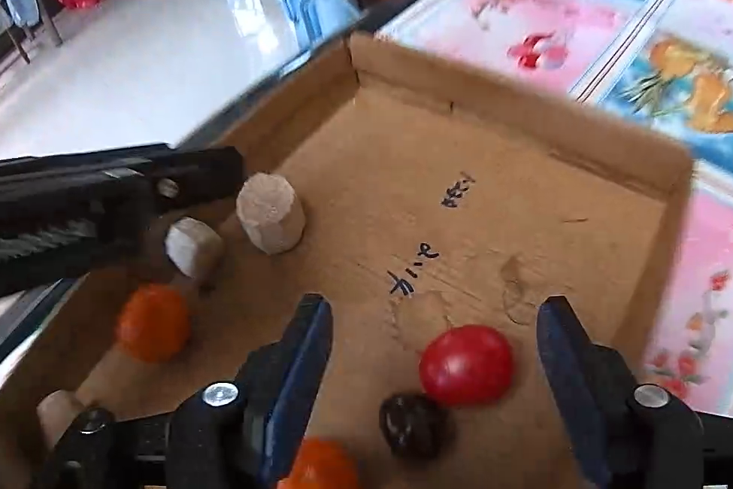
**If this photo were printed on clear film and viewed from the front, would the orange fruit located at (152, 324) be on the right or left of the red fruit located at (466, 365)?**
Left

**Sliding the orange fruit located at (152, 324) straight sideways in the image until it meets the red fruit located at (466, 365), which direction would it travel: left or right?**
Right

